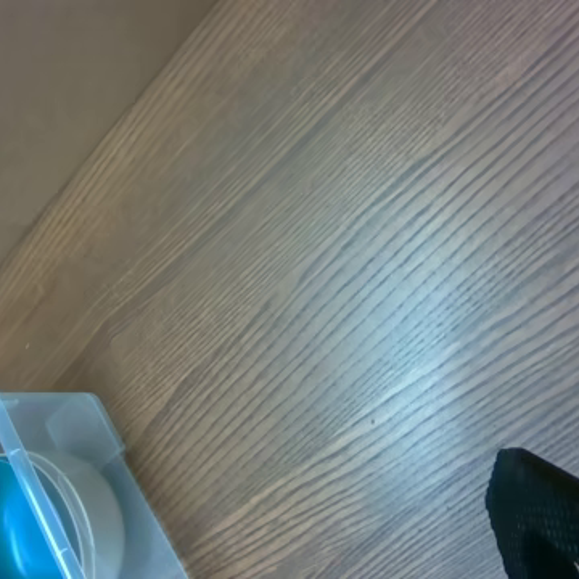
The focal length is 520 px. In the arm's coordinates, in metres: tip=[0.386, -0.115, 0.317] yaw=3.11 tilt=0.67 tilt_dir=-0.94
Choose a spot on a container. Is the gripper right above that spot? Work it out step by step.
Container: at (47, 433)
Going straight down, the gripper lands at: (426, 367)
Offset right in the picture ≈ -0.324 m
Offset up in the picture ≈ -0.070 m
Picture right, in the arm's axes = (cos(yaw), sin(yaw)) = (cos(3.11), sin(3.11)) = (-1.000, 0.032)
Picture up, in the arm's axes = (-sin(yaw), cos(yaw)) = (-0.032, -1.000)
Move = offset right × picture right + offset up × picture up = -0.324 × (-1.000, 0.032) + (-0.070) × (-0.032, -1.000) = (0.326, 0.060) m
Target = tip + move = (0.386, -0.115) + (0.326, 0.060) = (0.712, -0.055) m
Distance to move = √(0.326² + 0.060²) = 0.331 m
Lined up (within 0.02 m)? 0.331 ≥ 0.02, so no
